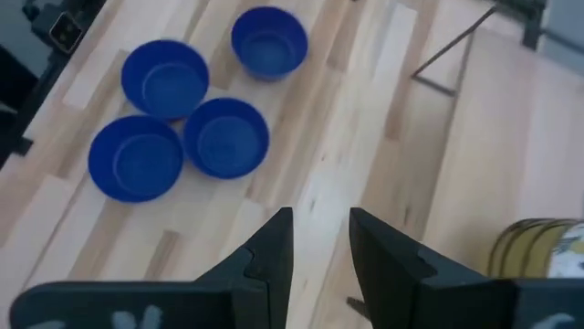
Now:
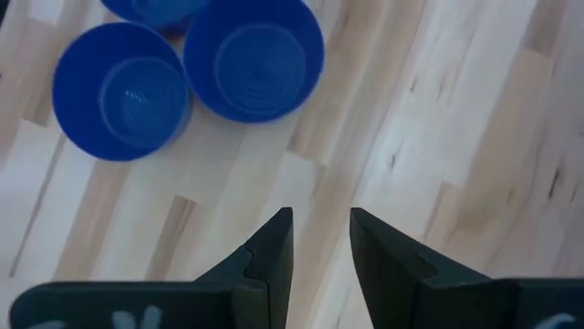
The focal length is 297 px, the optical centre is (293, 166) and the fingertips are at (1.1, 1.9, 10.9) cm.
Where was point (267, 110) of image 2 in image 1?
[232, 171]
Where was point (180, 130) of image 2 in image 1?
[172, 183]
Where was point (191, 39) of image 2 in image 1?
[187, 125]
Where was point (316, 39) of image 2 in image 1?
[265, 129]
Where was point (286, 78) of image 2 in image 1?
[245, 150]
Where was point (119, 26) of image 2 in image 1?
[140, 117]
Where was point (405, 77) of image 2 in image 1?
[318, 152]
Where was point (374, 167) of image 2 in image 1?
[301, 209]
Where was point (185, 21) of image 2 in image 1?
[185, 115]
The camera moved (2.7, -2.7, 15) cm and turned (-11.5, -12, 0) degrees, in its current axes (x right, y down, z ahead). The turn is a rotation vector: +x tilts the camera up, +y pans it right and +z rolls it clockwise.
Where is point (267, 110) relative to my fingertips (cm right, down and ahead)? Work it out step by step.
In image 1: (232, 171)
Lens distortion: small
Without the rotation = (232, 171) rotated by (11.5, 12, 0) degrees = (295, 111)
Shift in x = 295 − 267 = 28 px
Pixels from centre = 295 − 293 = 2 px
Depth = (focal length × move right − pixels from centre × move ahead) ÷ shift = (297 × 2.7 − 2 × 15) ÷ 28 = (801.9 − 30) ÷ 28 = 771.9 ÷ 28 = 27.6 cm
Right of the camera = (x − centre x) × depth ÷ focal length = (267 − 293) × 27.6 ÷ 297 = -2.4 cm
Down from the camera = (y − centre y) × depth ÷ focal length = (110 − 166) × 27.6 ÷ 297 = -5.2 cm
From the fingertips = (right, down, depth) − fingertips = (-2.4, -5.2, 27.6) − (1.1, 1.9, 10.9) = (-3.5, -7.1, 16.7) cm
Would the fingertips close on that exact spot? no
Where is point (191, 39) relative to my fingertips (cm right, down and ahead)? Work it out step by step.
In image 1: (187, 125)
Lens distortion: small
Without the rotation = (187, 125) rotated by (11.5, 12, 0) degrees = (250, 65)
Shift in x = 250 − 191 = 59 px
Pixels from centre = 250 − 293 = -43 px
Depth = (focal length × move right − pixels from centre × move ahead) ÷ shift = (297 × 2.7 − (-43) × 15) ÷ 59 = (801.9 − (-645)) ÷ 59 = 1446.9 ÷ 59 = 24.5 cm
Right of the camera = (x − centre x) × depth ÷ focal length = (191 − 293) × 24.5 ÷ 297 = -8.4 cm
Down from the camera = (y − centre y) × depth ÷ focal length = (39 − 166) × 24.5 ÷ 297 = -10.5 cm
From the fingertips = (right, down, depth) − fingertips = (-8.4, -10.5, 24.5) − (1.1, 1.9, 10.9) = (-9.5, -12.4, 13.6) cm
Would the fingertips close on that exact spot? no
